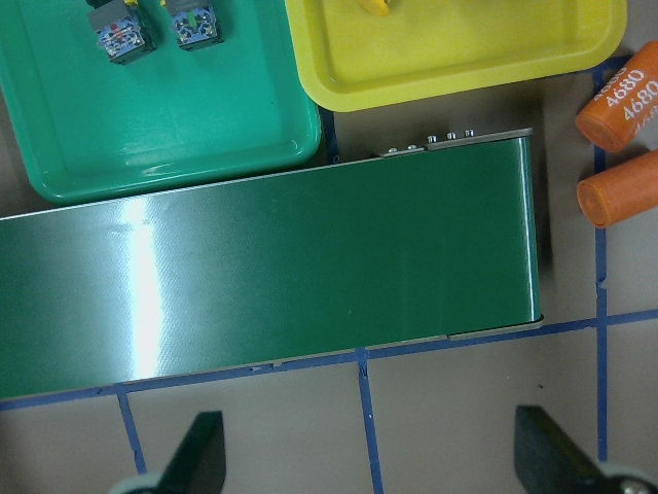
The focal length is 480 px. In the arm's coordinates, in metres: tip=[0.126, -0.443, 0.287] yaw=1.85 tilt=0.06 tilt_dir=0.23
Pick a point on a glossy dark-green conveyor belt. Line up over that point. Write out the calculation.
Glossy dark-green conveyor belt: pixel (380, 251)
Going straight down, the gripper lands at: (347, 271)
Gap right in the picture ~ 0.027 m
Gap up in the picture ~ 0.016 m
Picture right, in the arm's axes = (cos(yaw), sin(yaw)) = (cos(1.85), sin(1.85)) = (-0.276, 0.961)
Picture up, in the arm's axes = (-sin(yaw), cos(yaw)) = (-0.961, -0.276)
Move = gap right * picture right + gap up * picture up = 0.027 * (-0.276, 0.961) + 0.016 * (-0.961, -0.276) = (-0.023, 0.022) m
Goal = tip + move = (0.126, -0.443) + (-0.023, 0.022) = (0.103, -0.421) m
Distance to move = sqrt((-0.023)**2 + 0.022**2) = 0.032 m
Lined up before the move (within 0.02 m)? 0.032 >= 0.02, so no
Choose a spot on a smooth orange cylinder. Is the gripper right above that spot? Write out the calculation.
Smooth orange cylinder: pixel (620, 192)
Going straight down, the gripper lands at: (347, 271)
Gap right in the picture ~ 0.232 m
Gap up in the picture ~ 0.056 m
Picture right, in the arm's axes = (cos(yaw), sin(yaw)) = (cos(1.85), sin(1.85)) = (-0.276, 0.961)
Picture up, in the arm's axes = (-sin(yaw), cos(yaw)) = (-0.961, -0.276)
Move = gap right * picture right + gap up * picture up = 0.232 * (-0.276, 0.961) + 0.056 * (-0.961, -0.276) = (-0.118, 0.207) m
Goal = tip + move = (0.126, -0.443) + (-0.118, 0.207) = (0.008, -0.236) m
Distance to move = sqrt((-0.118)**2 + 0.207**2) = 0.238 m
Lined up (within 0.02 m)? 0.238 >= 0.02, so no
